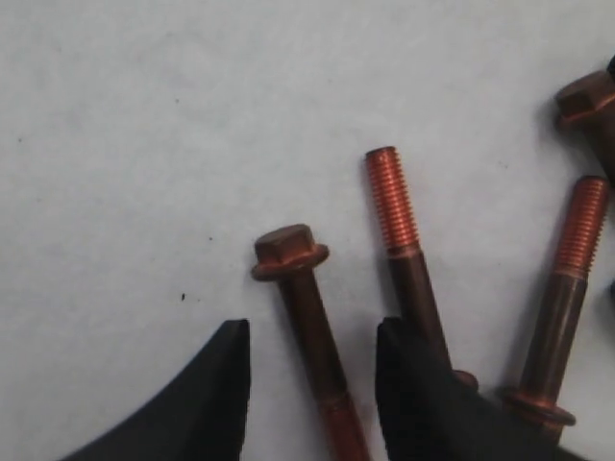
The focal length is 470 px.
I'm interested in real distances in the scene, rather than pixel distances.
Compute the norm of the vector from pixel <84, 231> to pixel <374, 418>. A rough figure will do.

Straight line: 95 millimetres.

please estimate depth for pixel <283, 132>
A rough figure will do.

It's roughly 131 millimetres from the lens.

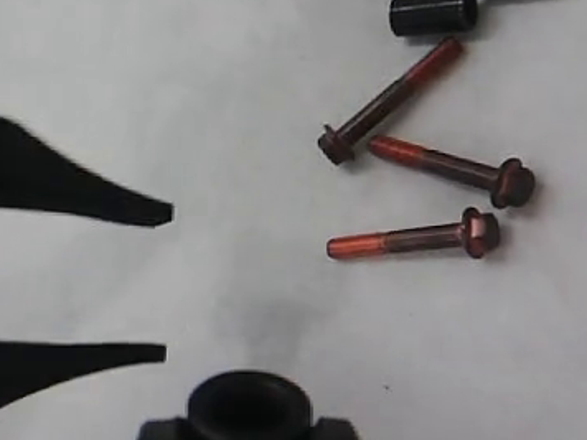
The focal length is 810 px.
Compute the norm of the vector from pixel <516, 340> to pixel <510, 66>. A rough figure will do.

Straight line: 115 millimetres.

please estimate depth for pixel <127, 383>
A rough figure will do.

It's roughly 412 millimetres from the lens.

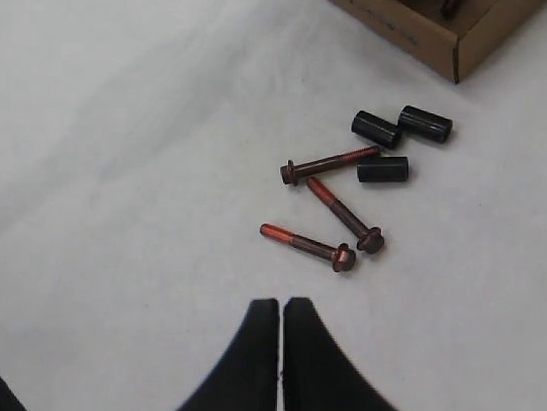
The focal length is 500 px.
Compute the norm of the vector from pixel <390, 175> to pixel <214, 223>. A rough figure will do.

Straight line: 142 millimetres.

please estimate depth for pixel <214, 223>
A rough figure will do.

It's roughly 398 millimetres from the lens.

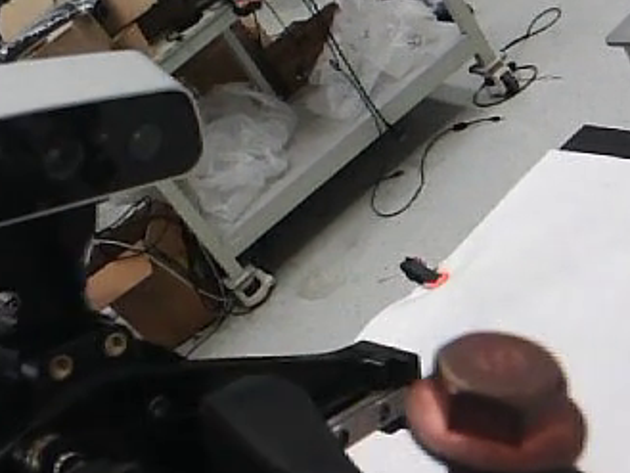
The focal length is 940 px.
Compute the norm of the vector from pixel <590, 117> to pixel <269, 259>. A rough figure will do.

Straight line: 1009 millimetres.

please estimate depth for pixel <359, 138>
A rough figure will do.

It's roughly 2700 millimetres from the lens.

